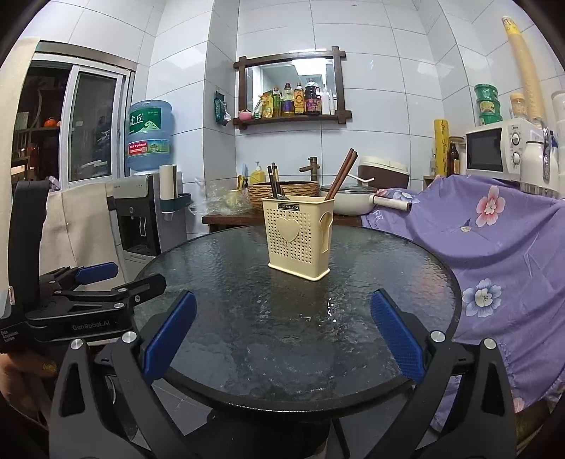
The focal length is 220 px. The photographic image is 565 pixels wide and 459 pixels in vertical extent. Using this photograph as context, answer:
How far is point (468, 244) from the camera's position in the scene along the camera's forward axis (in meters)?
0.54

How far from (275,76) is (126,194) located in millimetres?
1219

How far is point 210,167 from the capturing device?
1.15 metres

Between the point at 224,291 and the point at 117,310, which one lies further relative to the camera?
the point at 224,291

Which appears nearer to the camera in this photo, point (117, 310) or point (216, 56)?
point (117, 310)

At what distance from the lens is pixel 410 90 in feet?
3.46

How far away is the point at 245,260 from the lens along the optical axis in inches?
21.31

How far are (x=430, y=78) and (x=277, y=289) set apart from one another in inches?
65.83

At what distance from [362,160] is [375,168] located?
0.406ft

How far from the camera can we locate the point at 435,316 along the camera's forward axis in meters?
0.26

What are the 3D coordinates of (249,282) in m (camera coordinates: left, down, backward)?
(0.067, 0.110, -0.428)

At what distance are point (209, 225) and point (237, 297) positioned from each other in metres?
0.87

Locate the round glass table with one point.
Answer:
(219, 261)

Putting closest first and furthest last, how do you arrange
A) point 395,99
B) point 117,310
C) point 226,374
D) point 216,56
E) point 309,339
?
point 117,310 < point 226,374 < point 309,339 < point 216,56 < point 395,99

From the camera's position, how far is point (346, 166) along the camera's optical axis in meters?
0.40

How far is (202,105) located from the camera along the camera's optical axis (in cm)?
100.1

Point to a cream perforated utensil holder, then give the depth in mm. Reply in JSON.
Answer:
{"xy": [298, 238], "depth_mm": 421}

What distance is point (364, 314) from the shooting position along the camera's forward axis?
0.30m

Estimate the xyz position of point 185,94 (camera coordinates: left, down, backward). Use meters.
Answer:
(0.561, -0.775, -0.999)

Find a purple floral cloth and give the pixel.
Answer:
(494,240)

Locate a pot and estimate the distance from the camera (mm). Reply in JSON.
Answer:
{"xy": [348, 201], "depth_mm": 924}
